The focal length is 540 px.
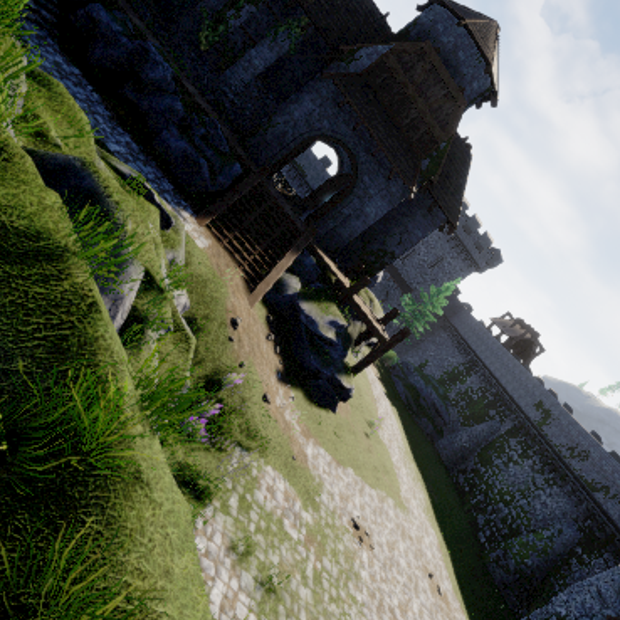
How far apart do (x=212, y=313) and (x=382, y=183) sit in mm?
11675

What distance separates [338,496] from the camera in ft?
60.0

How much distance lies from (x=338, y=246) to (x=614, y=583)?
19.9m

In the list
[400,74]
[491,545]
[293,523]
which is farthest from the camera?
[491,545]

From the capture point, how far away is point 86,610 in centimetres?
338

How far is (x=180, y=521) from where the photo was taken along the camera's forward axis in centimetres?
501

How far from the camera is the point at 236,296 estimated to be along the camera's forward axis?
17.6m

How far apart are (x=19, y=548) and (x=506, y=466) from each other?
40671 millimetres

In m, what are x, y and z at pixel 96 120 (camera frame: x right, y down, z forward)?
(-5.90, -5.37, 16.18)

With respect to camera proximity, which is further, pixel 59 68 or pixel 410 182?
pixel 410 182

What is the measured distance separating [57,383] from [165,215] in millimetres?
10270

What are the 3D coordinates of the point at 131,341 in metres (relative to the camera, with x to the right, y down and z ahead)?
(-2.98, 0.55, 9.68)

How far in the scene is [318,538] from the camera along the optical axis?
49.3 feet

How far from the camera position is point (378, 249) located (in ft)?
92.0

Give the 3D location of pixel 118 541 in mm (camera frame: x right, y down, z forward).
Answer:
(-1364, 1693, 4112)

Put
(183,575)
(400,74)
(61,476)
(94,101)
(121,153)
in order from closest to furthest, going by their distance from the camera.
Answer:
(61,476) < (183,575) < (121,153) < (94,101) < (400,74)

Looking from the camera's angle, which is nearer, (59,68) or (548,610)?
(59,68)

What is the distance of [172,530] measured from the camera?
4759 millimetres

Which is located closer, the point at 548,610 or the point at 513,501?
the point at 548,610

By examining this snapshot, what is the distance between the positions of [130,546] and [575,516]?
34390 mm

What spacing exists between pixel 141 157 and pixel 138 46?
169 inches

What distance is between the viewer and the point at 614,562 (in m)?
27.5

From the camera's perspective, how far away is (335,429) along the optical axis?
22794 millimetres
